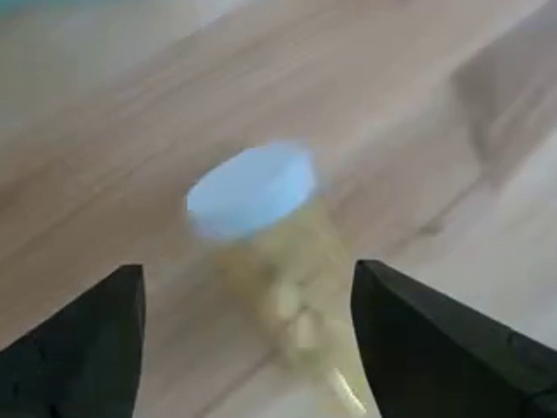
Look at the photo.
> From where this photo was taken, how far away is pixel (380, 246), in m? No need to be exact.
Maybe 0.16 metres.
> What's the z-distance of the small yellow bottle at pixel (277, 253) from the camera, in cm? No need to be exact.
That's 14 centimetres.
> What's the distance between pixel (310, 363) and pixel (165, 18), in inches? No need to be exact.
My estimate is 4 inches.
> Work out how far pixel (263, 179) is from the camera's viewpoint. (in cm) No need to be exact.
That's 13 centimetres.
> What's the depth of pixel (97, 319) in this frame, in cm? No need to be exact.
The depth is 8 centimetres.
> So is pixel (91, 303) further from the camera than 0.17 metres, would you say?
no
